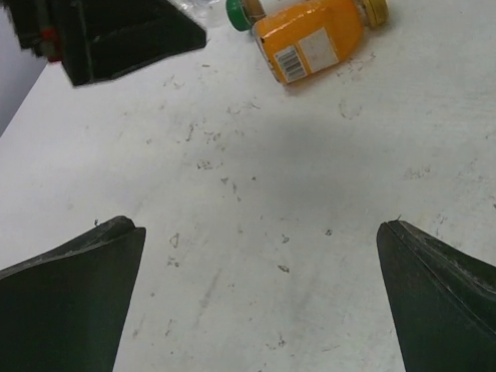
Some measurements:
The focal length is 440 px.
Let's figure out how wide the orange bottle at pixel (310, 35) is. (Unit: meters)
Around 0.058 meters
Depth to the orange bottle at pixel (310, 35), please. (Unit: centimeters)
Around 37.8 centimeters
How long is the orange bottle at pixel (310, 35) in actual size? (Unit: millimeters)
Around 115 millimeters
